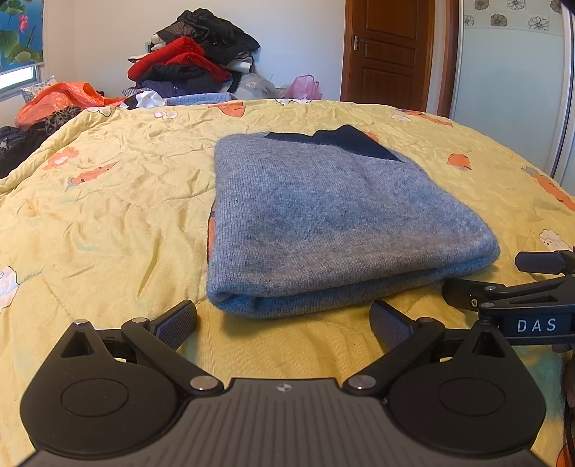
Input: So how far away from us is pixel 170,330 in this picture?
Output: approximately 10.5cm
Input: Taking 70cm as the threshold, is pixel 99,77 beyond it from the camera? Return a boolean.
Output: true
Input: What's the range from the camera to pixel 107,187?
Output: approximately 26.1cm
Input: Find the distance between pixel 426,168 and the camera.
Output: approximately 32.6cm
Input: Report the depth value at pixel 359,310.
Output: approximately 14.6cm
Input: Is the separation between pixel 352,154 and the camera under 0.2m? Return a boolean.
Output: false
